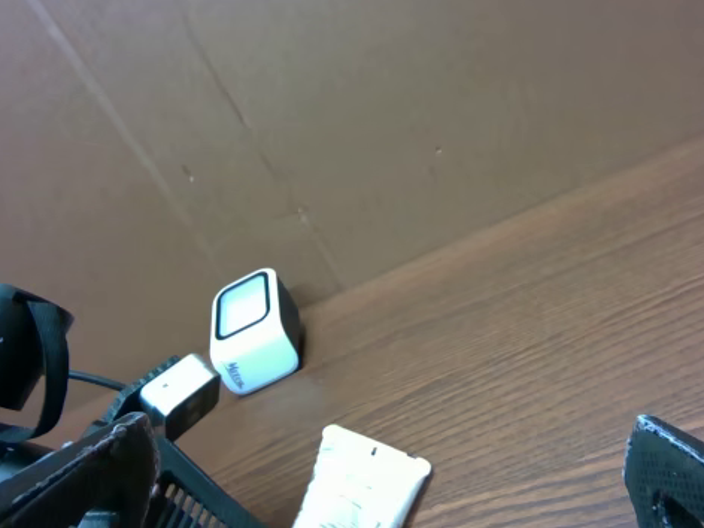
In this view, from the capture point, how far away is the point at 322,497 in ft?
0.971

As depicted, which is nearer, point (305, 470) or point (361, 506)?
point (361, 506)

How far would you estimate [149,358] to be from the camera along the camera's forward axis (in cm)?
77.9

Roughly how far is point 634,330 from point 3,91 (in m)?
0.740

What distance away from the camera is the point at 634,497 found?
8.8 cm

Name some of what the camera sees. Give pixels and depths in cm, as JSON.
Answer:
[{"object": "cardboard wall", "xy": [364, 132], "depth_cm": 59.4}]

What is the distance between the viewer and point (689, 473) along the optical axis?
0.231 feet

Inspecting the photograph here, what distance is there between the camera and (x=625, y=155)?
0.571 meters

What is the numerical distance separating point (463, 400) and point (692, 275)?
209 millimetres

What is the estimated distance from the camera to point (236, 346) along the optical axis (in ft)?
1.776

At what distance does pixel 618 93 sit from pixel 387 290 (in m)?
0.362

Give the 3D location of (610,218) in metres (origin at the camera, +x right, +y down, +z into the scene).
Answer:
(0.277, -0.049, 0.495)

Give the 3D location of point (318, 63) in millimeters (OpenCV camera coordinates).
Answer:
(-38, -233, 566)

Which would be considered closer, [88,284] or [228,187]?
[228,187]

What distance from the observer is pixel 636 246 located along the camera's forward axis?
0.430m

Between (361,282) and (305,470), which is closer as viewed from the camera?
(305,470)

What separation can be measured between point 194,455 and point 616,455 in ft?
1.324

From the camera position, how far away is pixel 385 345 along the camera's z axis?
1.655 ft
